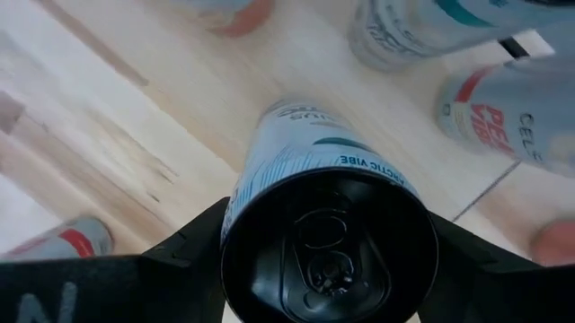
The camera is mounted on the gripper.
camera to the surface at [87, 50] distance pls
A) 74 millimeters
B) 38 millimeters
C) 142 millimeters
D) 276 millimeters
D
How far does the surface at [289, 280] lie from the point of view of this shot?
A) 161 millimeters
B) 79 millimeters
B
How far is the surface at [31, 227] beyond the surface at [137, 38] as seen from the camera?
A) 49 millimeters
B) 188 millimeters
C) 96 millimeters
C
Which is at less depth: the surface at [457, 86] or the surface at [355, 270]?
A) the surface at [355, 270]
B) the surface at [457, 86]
A
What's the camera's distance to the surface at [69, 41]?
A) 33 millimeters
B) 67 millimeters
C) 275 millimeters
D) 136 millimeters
C
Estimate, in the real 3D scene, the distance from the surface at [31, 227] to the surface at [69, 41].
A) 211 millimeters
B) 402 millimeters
A
